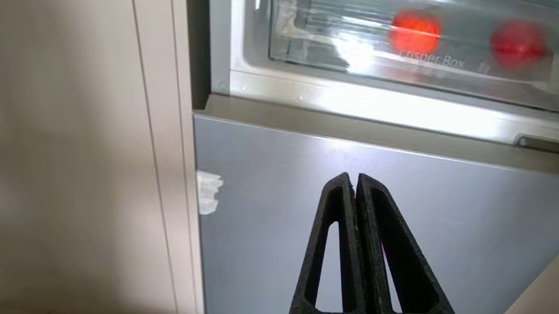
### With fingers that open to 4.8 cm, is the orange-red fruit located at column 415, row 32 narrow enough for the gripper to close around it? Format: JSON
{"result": false}

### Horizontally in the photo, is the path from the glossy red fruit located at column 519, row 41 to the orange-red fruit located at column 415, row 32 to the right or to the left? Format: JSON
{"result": "left"}

